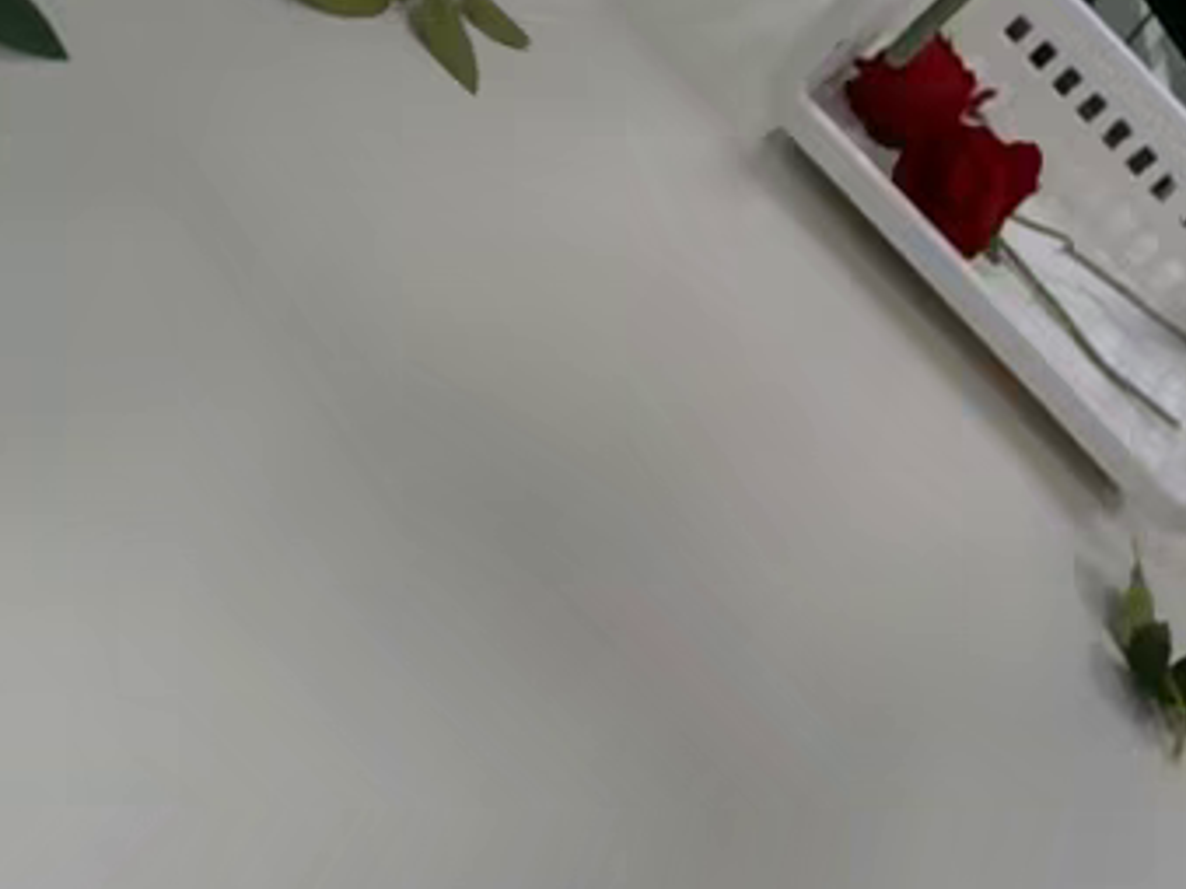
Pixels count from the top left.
Measure the width of the red rose at pixel <970, 190> from the image. Tell me briefly.
Something like 2.4 inches.
depth of the red rose at pixel <970, 190>
Tell me briefly.
About 31.1 inches from the camera.
In the actual world, the stem at pixel <1005, 253> is how far from the red rose at pixel <970, 190>? Tell me briefly.
Roughly 4.5 inches.
Depth reading at the stem at pixel <1005, 253>? Tell me briefly.
Looks like 34.9 inches.
